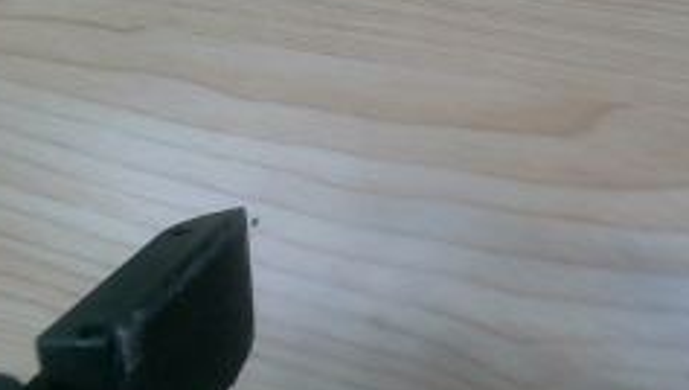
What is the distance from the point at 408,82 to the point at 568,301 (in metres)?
0.07

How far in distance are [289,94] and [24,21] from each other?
90mm

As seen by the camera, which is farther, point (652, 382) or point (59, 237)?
point (59, 237)

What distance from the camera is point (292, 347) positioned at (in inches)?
5.22

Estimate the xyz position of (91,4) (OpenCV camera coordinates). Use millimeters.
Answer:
(-75, -57, 204)

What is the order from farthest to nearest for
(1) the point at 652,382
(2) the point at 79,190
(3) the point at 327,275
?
(2) the point at 79,190, (3) the point at 327,275, (1) the point at 652,382

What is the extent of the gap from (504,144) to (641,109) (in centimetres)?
3.6

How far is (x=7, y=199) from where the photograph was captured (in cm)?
16.7

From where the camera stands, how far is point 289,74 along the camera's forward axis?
17.5 centimetres

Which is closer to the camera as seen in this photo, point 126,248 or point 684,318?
point 684,318

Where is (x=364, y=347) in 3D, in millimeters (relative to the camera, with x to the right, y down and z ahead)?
(5, 31, 130)

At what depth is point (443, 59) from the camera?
0.17 metres

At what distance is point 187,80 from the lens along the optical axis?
180mm

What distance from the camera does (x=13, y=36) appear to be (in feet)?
0.66

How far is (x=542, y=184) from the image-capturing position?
5.63 inches

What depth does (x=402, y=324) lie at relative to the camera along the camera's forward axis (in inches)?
5.16

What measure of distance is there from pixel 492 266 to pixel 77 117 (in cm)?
11.7

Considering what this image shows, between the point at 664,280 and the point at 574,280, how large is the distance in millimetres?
19

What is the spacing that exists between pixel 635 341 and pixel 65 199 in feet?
0.45

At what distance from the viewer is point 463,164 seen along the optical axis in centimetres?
15.0

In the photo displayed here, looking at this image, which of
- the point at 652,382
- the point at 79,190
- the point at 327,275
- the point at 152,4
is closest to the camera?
the point at 652,382

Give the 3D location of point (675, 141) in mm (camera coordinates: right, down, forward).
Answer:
(80, -13, 143)
